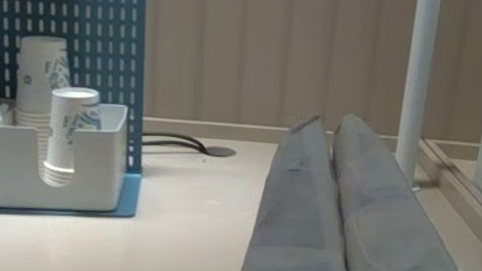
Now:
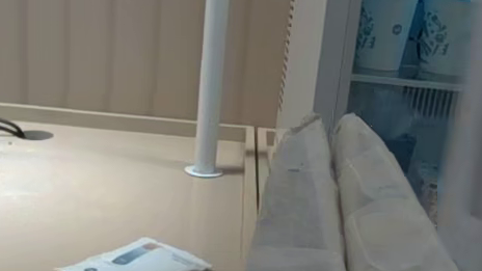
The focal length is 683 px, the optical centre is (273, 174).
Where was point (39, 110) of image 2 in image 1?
[219, 126]
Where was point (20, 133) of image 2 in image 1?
[204, 150]
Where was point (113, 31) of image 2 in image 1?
[285, 46]
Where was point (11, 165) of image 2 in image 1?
[227, 184]
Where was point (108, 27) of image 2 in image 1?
[280, 42]
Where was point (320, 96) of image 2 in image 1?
out of view
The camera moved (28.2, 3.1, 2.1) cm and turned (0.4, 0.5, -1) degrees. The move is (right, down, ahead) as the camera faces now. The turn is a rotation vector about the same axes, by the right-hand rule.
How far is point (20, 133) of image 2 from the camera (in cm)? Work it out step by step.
Same point in image 1: (204, 150)
Lens distortion: small
Corrected for the turn = (204, 150) rotated by (-0.4, -0.5, 1) degrees = (198, 153)
Shift in x = 198 − 20 = 178 px
Pixels from centre = 198 − 273 = -75 px
Depth = (focal length × move right − pixels from centre × move ahead) / shift = (683 × 28.2 − (-75) × 2.1) / 178 = (19260.6 − (-157.5)) / 178 = 19418.1 / 178 = 109.1 cm
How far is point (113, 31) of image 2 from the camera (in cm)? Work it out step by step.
Same point in image 1: (285, 46)
Lens distortion: small
Corrected for the turn = (285, 46) rotated by (-0.4, -0.5, 1) degrees = (281, 51)
Shift in x = 281 − 113 = 168 px
Pixels from centre = 281 − 273 = 8 px
Depth = (focal length × move right − pixels from centre × move ahead) / shift = (683 × 28.2 − 8 × 2.1) / 168 = (19260.6 − 16.8) / 168 = 19243.8 / 168 = 114.5 cm
